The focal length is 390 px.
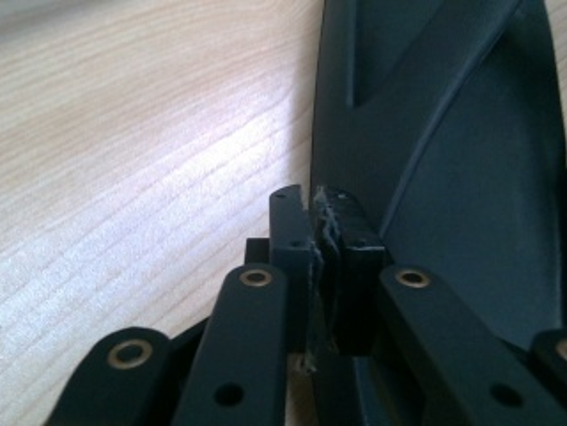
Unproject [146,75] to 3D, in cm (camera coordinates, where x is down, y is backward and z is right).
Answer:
(-5.2, -14.3, -5.2)

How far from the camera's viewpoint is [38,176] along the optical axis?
4.74 inches

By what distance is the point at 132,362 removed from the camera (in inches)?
2.24

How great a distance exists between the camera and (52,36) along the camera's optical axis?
0.137 m

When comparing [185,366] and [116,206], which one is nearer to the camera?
[185,366]

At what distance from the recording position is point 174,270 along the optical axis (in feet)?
0.409

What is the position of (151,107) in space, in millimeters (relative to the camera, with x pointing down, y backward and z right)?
(-39, -140, -49)

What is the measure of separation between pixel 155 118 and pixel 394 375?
0.115 metres

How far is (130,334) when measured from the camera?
6.2 centimetres

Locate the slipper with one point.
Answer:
(447, 134)

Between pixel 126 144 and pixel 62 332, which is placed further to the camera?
pixel 126 144

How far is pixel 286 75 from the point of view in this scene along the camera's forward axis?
0.162 meters

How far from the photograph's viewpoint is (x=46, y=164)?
12.2 cm

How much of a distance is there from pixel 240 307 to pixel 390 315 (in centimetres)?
2.6

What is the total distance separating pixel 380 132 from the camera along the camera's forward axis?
111 millimetres

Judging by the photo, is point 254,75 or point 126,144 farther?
point 254,75

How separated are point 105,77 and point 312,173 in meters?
0.083

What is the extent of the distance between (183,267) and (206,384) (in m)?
0.079
